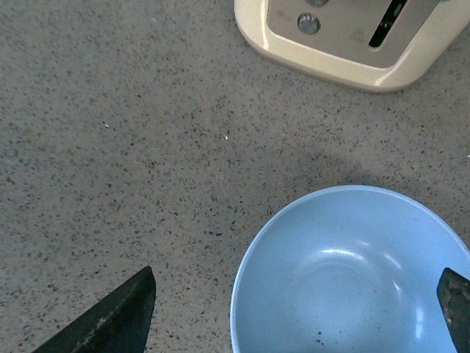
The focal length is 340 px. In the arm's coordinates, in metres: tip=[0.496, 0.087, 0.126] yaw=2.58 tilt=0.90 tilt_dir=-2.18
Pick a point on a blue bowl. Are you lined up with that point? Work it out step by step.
Blue bowl: pixel (338, 322)
Going straight down, the gripper lands at: (263, 310)
Offset right in the image ~ 0.051 m
Offset up in the image ~ -0.006 m
Image right, in the arm's axes = (cos(yaw), sin(yaw)) = (cos(2.58), sin(2.58)) = (-0.846, 0.533)
Image up, in the arm's axes = (-sin(yaw), cos(yaw)) = (-0.533, -0.846)
Move = offset right * image right + offset up * image up = 0.051 * (-0.846, 0.533) + (-0.006) * (-0.533, -0.846) = (-0.040, 0.032) m
Goal = tip + move = (0.496, 0.087) + (-0.040, 0.032) = (0.456, 0.119) m
Length of the move = sqrt((-0.040)**2 + 0.032**2) = 0.051 m
Lined up (within 0.02 m)? 0.051 >= 0.02, so no
